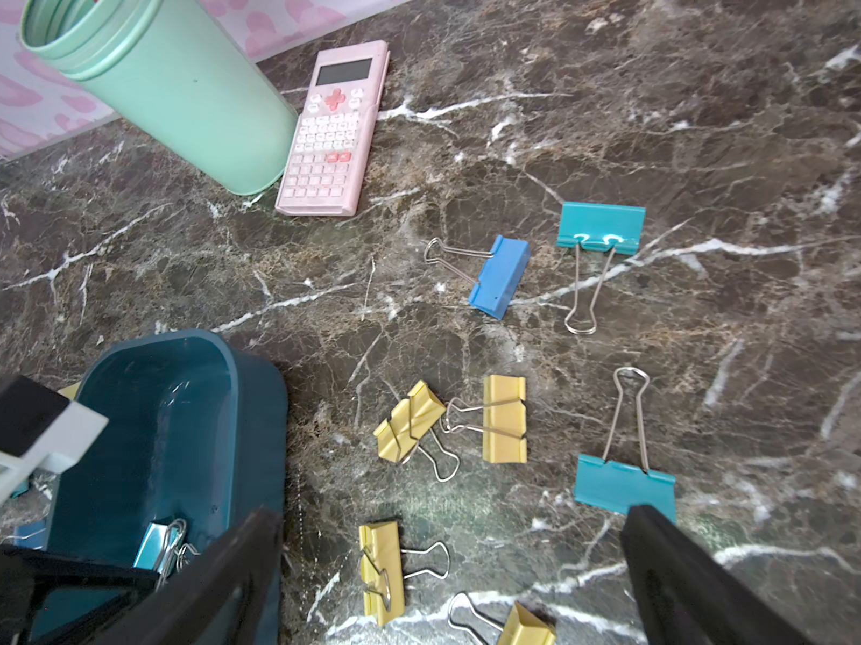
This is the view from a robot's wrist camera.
Q1. If the gripper's shell got scuffed by the pink calculator, which side, left or right in the camera's view, would the scuff most likely be on?
A1. Left

Q2. Cutting a strip off one side of this photo to lose the pink calculator but keep the teal binder clip at [616, 487], which side should I cut, left or right?
A2. Left

Q3. When the gripper slides sideways to push the teal binder clip at [616, 487], which side of the gripper leads, left or right, from the camera's view?
A3. Right

